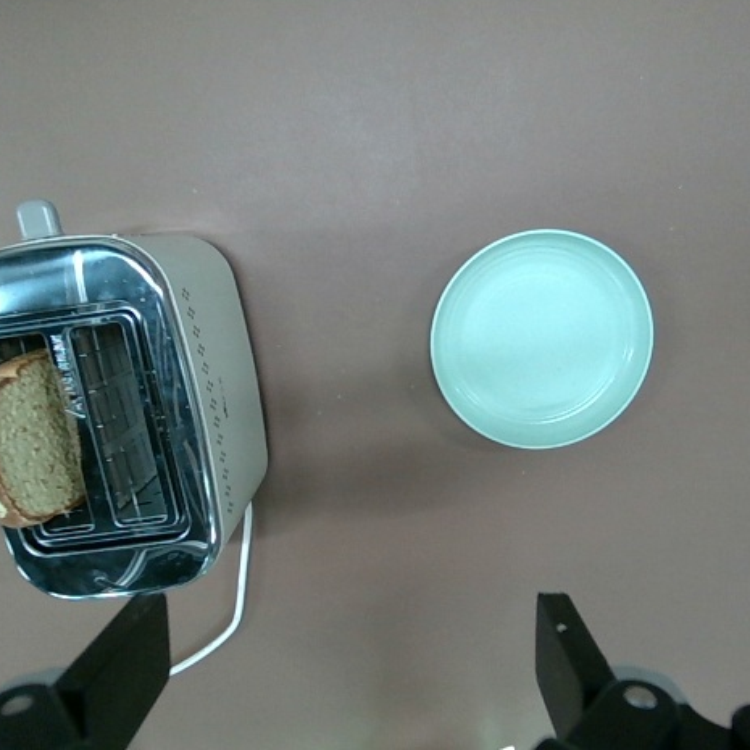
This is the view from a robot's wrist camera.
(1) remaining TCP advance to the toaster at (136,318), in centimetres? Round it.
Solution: 24 centimetres in the pointing direction.
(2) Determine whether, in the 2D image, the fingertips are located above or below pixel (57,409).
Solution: In the 2D image, the fingertips are below pixel (57,409).
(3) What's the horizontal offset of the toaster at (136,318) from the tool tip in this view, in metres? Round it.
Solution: 0.15 metres to the left to line up with the toaster at (136,318).
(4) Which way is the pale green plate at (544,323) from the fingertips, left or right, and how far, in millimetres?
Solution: My estimate is 147 millimetres to the right.
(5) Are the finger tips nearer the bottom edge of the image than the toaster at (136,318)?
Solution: Yes.
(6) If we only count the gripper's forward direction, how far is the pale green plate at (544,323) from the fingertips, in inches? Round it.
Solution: 16 inches in the pointing direction.
